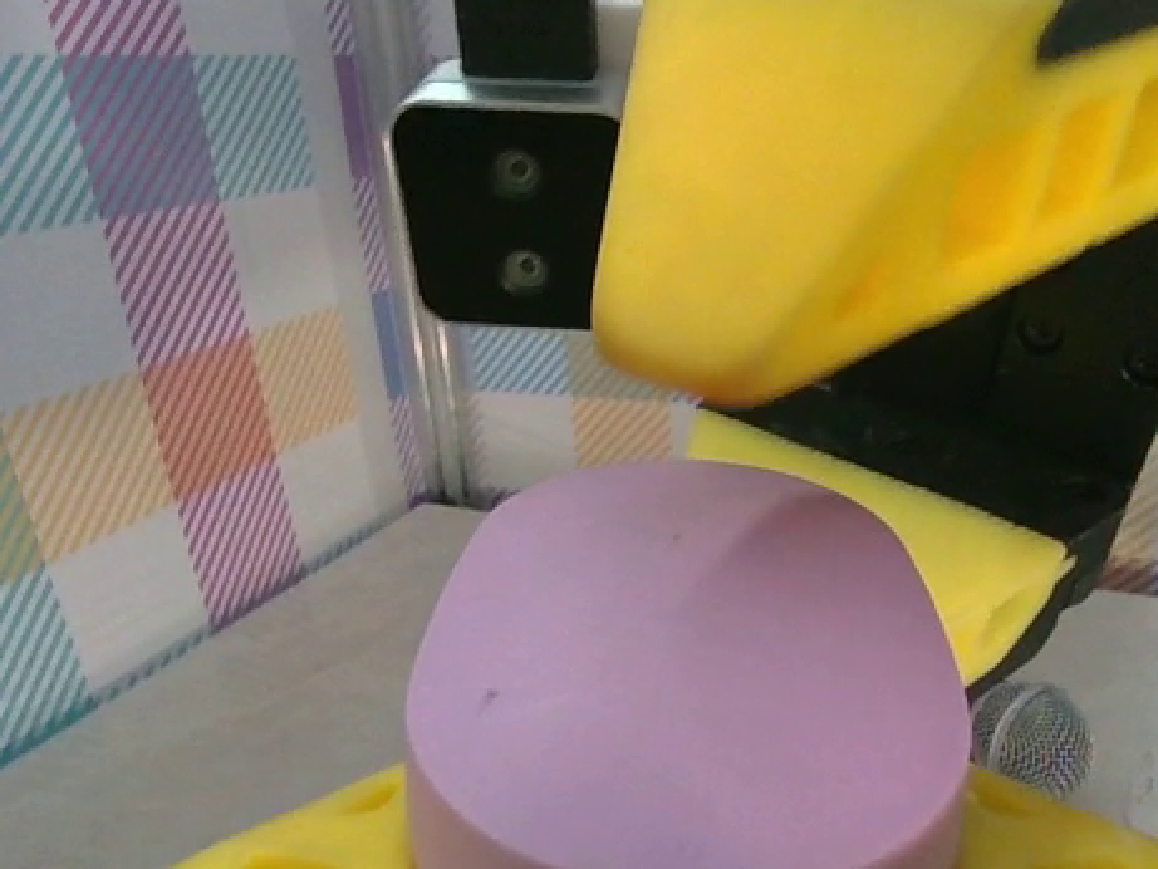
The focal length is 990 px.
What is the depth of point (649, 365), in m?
0.08
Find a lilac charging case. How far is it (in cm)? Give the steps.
Position in the image: (689, 734)
Opposite edges: (410, 755), (965, 755)
Size in pixels = 965 − 410 = 555 px
Physical size ≈ 3.5 cm
Distance from the camera = focal length × physical size / size in pixels = 990 × 3.5 / 555 = 6.2 cm
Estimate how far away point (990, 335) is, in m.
0.15
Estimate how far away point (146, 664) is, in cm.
60.2
